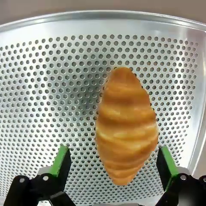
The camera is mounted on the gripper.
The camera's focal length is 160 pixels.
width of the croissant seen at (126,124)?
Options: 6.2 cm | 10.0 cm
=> 6.2 cm
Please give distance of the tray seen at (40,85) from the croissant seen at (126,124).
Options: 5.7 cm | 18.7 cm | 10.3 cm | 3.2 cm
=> 10.3 cm
